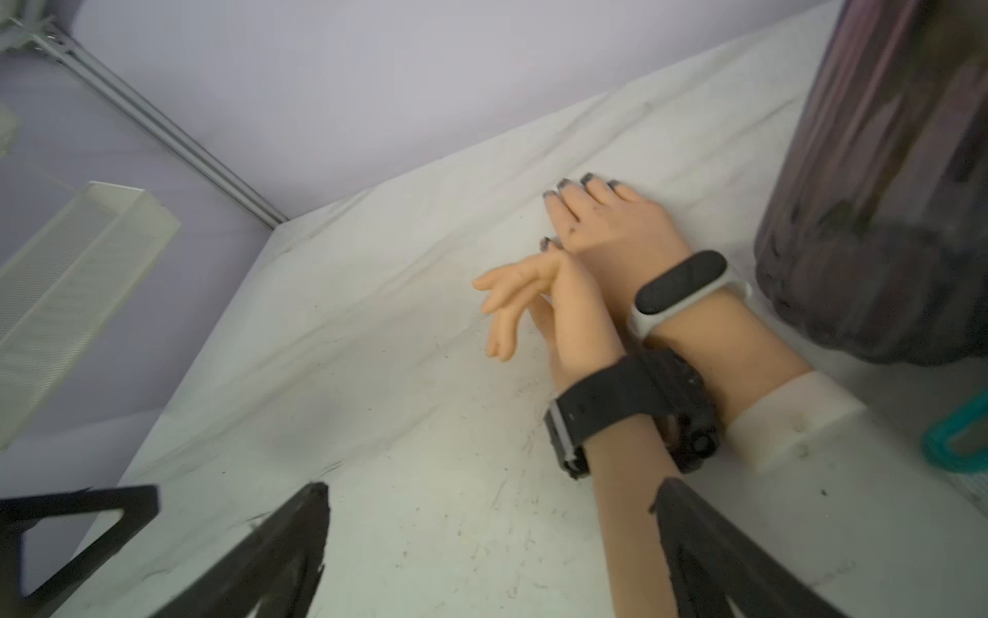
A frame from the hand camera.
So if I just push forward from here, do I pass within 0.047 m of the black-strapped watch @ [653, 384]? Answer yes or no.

no

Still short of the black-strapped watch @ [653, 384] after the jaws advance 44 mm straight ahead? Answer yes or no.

yes

